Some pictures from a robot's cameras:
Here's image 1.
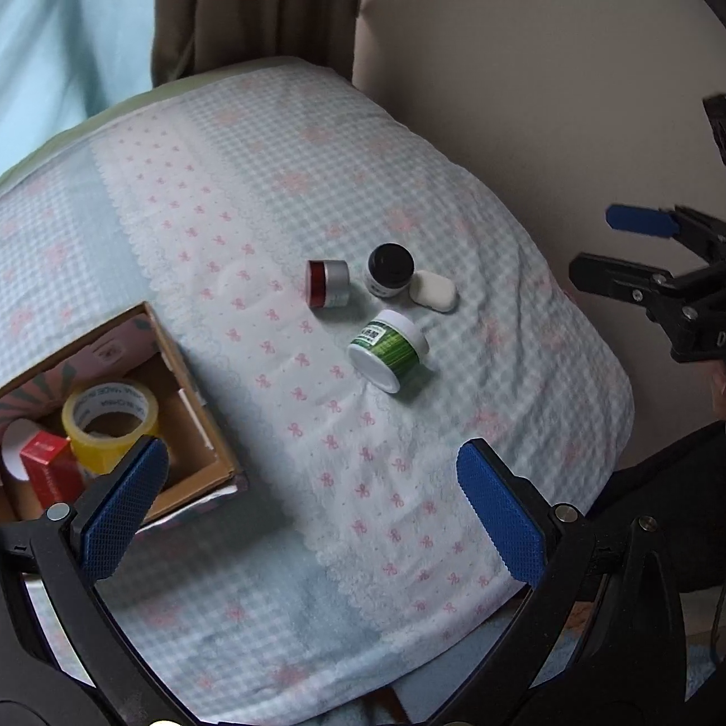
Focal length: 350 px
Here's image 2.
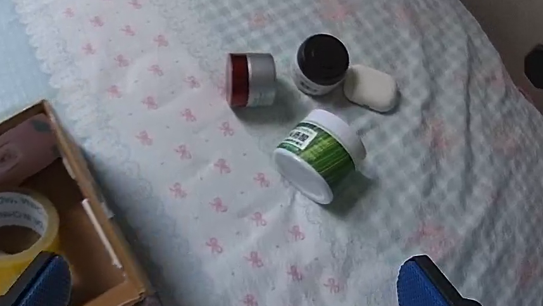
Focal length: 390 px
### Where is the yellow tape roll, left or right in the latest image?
left

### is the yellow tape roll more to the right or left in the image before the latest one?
left

